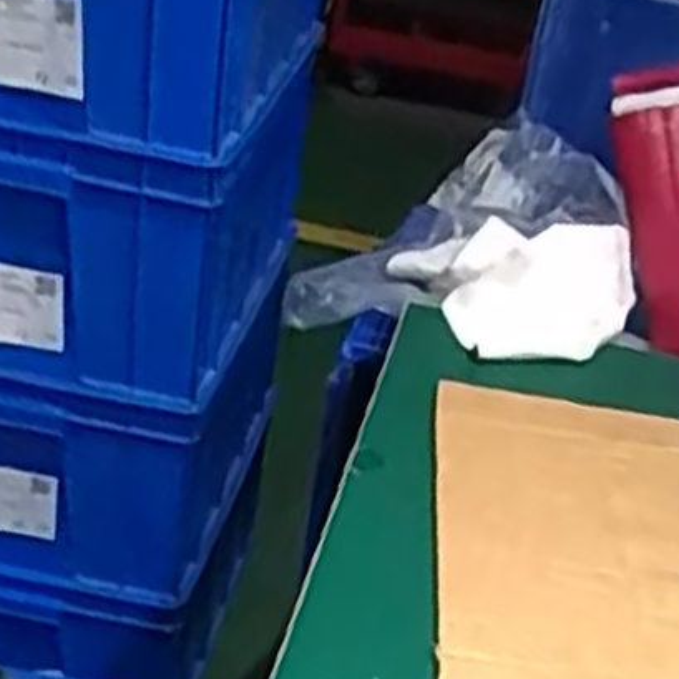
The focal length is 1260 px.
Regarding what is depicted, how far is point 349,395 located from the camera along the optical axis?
113.1 centimetres

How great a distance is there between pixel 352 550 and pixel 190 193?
576mm

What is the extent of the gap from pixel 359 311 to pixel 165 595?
1.771 ft

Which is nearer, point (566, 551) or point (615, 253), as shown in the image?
point (566, 551)

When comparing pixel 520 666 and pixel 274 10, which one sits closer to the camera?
pixel 520 666

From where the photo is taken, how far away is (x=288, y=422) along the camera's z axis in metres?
1.986

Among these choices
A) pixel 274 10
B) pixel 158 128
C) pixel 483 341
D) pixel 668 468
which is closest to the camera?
pixel 668 468

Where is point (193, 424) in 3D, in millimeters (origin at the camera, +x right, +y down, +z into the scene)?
(-159, 93, 1380)

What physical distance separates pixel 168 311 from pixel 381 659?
720 mm

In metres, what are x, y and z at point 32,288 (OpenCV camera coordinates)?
(-0.322, -0.053, 1.343)

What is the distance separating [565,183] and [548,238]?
12.83 inches

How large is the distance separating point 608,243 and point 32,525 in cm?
77.5

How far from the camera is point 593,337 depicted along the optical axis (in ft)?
3.385

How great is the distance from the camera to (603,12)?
4.463 feet

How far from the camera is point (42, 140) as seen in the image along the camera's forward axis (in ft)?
4.115

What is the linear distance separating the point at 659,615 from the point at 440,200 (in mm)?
683

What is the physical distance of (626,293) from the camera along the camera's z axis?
1063 mm

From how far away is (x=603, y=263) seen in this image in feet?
3.436

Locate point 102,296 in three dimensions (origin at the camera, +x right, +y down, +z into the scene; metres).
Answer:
(-0.249, -0.044, 1.338)

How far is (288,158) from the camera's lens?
5.172 feet

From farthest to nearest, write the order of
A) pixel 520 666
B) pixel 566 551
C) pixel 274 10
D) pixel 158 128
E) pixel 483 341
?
pixel 274 10
pixel 158 128
pixel 483 341
pixel 566 551
pixel 520 666

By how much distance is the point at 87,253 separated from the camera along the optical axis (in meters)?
1.314

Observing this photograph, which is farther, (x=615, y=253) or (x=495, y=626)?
(x=615, y=253)
